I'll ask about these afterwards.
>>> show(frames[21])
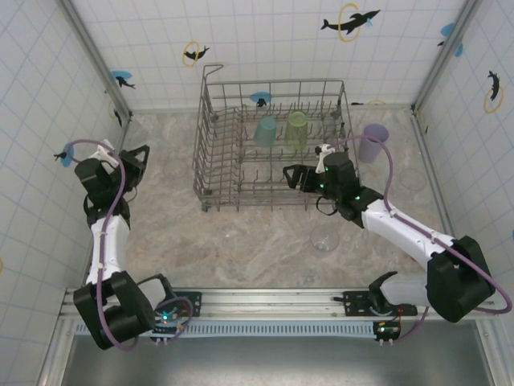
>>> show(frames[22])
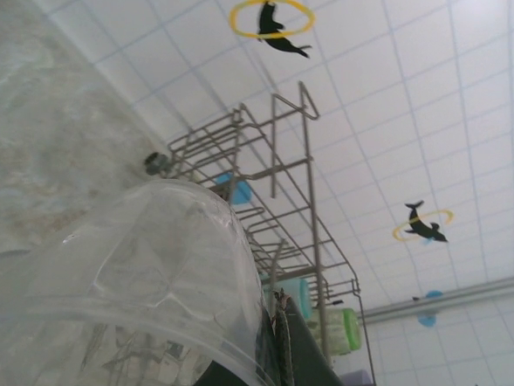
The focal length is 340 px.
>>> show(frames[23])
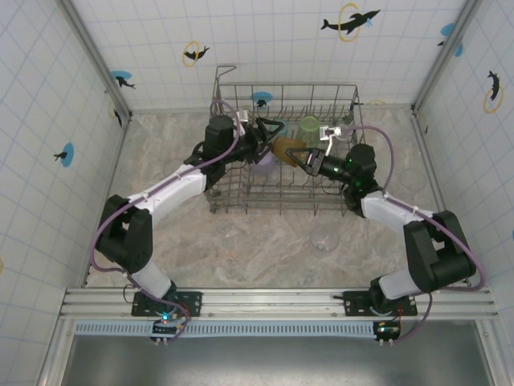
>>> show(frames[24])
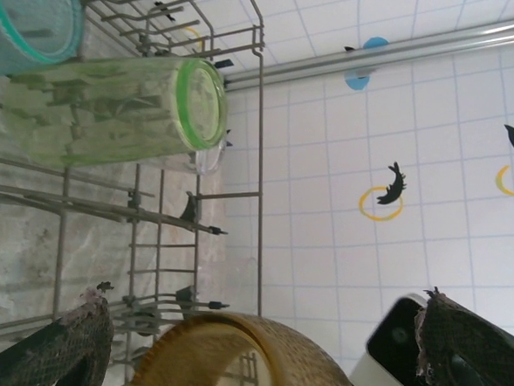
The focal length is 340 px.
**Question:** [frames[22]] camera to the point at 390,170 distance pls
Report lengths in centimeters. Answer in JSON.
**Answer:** {"result_cm": 62.5}

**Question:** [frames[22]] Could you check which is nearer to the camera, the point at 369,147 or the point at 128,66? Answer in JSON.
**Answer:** {"result": "point at 128,66"}

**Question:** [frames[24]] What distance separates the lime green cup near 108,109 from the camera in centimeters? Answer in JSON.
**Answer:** {"result_cm": 22.2}

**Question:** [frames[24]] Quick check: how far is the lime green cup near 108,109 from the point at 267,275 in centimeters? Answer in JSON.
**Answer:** {"result_cm": 55.1}

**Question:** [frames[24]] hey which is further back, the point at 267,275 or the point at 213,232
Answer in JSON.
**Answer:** {"result": "point at 267,275"}

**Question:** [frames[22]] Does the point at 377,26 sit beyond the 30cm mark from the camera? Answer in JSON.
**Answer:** {"result": true}

